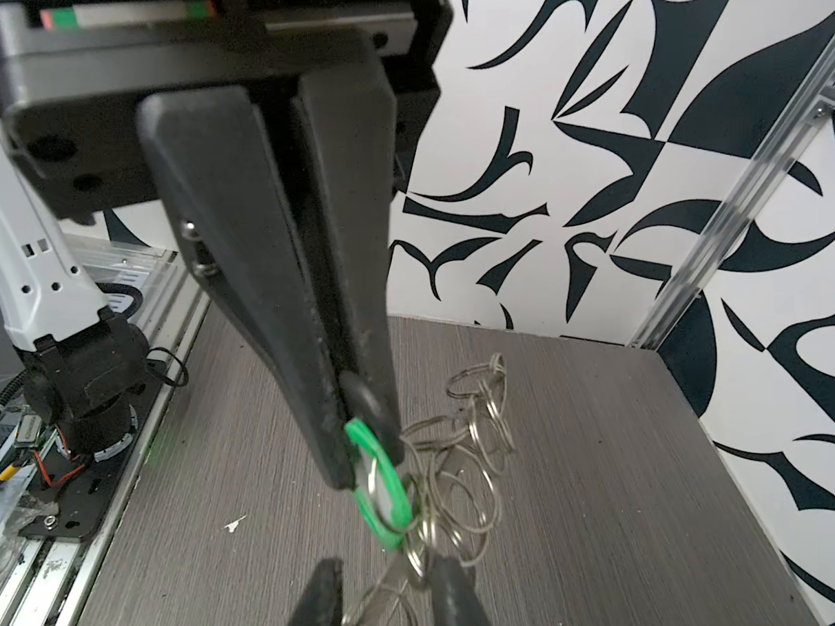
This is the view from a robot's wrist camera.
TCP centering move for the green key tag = Right by 0.0 inches, up by 0.6 inches.
